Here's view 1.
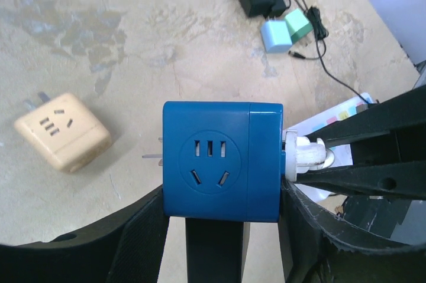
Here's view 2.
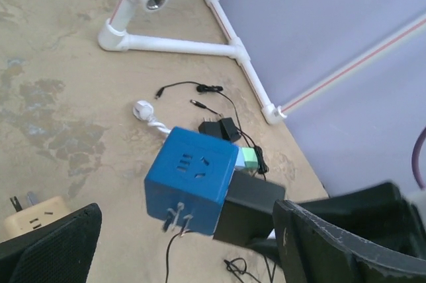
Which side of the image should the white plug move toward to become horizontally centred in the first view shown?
left

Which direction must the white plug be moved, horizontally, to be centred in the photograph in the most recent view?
right

